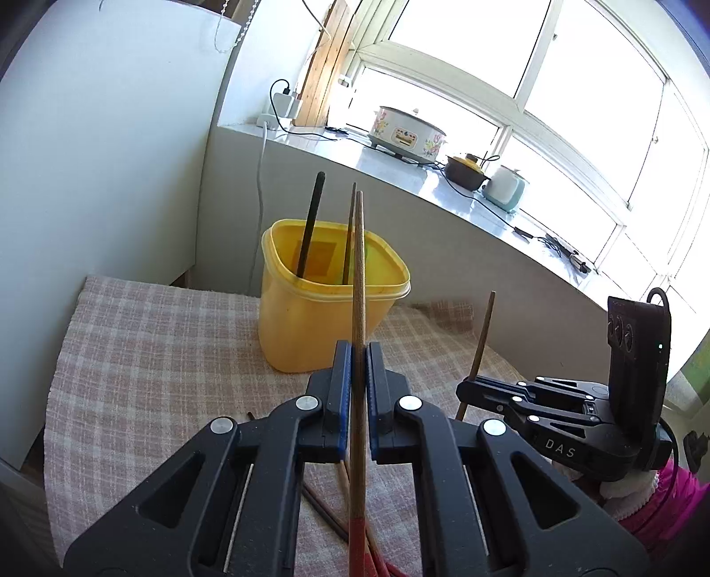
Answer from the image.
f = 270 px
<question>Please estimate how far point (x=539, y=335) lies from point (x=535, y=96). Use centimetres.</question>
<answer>102.0 centimetres</answer>
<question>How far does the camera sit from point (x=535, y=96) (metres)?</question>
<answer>0.777 metres</answer>
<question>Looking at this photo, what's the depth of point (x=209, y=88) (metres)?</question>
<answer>0.320 metres</answer>
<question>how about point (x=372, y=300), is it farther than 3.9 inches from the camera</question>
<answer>Yes</answer>
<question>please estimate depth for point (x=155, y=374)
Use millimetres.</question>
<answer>213 millimetres</answer>
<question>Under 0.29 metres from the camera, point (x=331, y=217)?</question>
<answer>No</answer>
